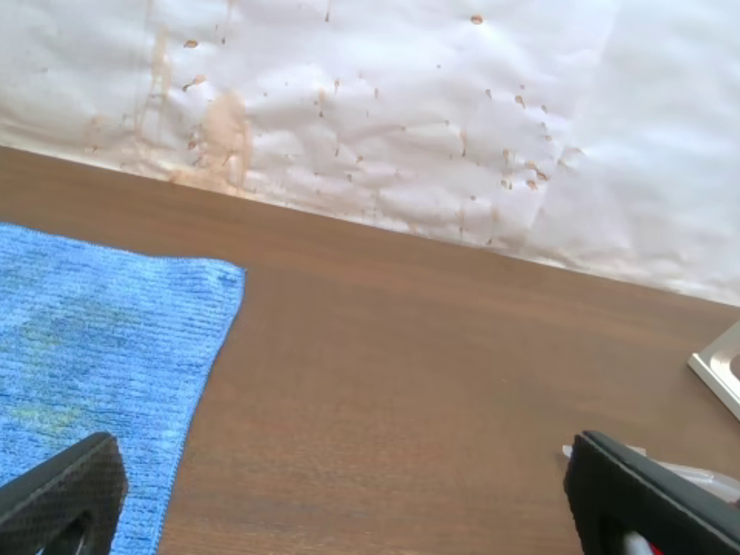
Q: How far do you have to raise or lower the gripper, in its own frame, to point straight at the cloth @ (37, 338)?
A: 4.2 inches down
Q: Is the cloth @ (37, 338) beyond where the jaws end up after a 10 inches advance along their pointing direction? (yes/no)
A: No
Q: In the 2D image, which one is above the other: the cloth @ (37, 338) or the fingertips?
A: The cloth @ (37, 338)
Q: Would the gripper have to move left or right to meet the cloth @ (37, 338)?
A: Left
